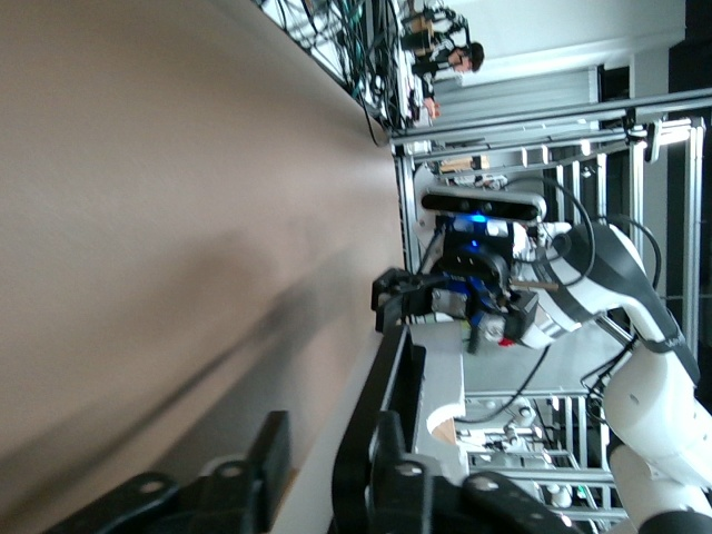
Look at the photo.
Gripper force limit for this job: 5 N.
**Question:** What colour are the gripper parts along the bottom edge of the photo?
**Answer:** Black

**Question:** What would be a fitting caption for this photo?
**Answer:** A robot arm works beside a plain surface in a lab, seen sideways from a wrist camera.

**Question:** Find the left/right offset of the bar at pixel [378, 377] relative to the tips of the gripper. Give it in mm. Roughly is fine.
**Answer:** About 19 mm right.

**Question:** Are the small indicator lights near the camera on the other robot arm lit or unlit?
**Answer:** They are lit.

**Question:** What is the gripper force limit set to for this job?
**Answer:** 5 N

